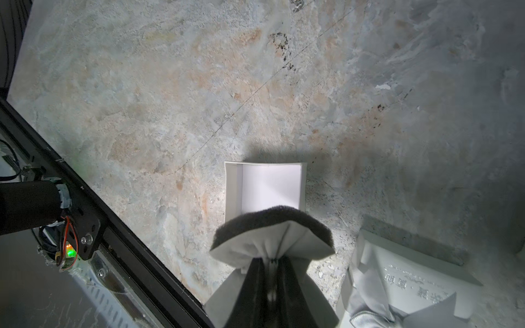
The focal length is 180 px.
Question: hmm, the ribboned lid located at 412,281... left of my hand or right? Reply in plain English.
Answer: The side of the gripper that the ribboned lid located at 412,281 is on is the right.

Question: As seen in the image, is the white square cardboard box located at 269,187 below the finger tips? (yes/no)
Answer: No.

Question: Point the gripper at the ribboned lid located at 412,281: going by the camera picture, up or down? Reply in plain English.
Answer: To be aimed dead at the ribboned lid located at 412,281, I should move in my camera view down.

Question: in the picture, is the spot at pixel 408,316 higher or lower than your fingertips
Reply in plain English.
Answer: In the picture, the spot at pixel 408,316 appears lower than the fingertips.

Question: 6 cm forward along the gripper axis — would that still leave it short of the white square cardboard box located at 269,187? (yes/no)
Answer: Yes

